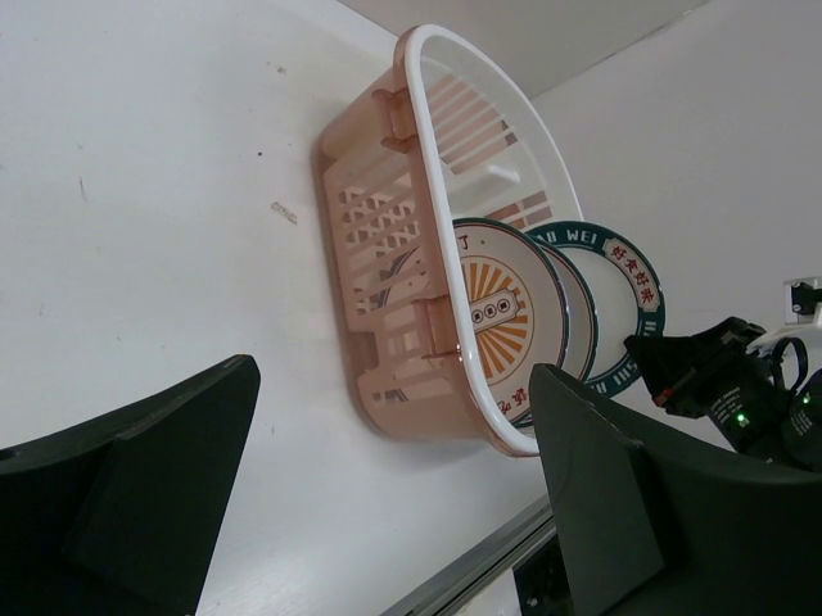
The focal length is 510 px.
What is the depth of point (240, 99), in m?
0.480
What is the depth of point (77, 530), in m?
0.072
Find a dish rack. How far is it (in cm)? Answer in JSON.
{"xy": [446, 93], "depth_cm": 56.3}
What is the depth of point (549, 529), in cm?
68.8
